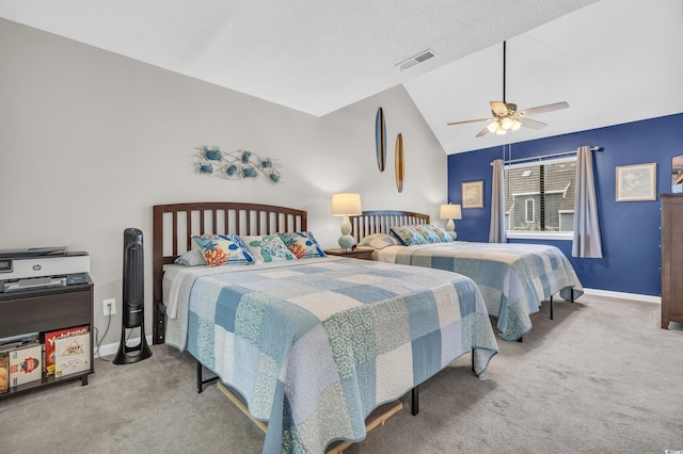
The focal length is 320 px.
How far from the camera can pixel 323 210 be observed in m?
4.06

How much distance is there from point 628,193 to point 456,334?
158 inches

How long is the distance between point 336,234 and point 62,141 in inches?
112

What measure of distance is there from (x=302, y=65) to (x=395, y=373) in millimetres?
2414

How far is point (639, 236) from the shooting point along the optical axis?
411cm

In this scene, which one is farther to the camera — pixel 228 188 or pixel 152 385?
pixel 228 188

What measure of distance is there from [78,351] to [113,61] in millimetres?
2171

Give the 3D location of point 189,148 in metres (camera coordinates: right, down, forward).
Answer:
(-1.38, -0.71, 2.91)

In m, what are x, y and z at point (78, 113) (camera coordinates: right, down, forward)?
(-1.96, -0.85, 2.39)

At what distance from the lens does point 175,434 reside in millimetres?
1542

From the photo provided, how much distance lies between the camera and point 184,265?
2566 mm

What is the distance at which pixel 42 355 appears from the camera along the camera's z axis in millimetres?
1938

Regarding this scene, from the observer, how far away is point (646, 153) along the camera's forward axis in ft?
13.4

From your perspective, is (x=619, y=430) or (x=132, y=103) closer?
(x=619, y=430)

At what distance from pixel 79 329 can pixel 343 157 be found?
3235 mm

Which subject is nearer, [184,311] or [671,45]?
[184,311]

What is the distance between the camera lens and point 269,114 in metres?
3.45

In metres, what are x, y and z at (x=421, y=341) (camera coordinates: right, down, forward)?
(0.40, 0.58, 1.62)

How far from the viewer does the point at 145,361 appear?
238cm

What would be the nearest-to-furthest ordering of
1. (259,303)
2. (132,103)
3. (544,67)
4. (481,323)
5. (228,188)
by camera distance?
(259,303), (481,323), (132,103), (228,188), (544,67)

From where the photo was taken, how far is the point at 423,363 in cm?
163

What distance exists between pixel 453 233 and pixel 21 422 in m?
5.13

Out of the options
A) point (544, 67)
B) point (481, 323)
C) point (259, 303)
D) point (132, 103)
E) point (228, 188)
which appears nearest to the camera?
point (259, 303)
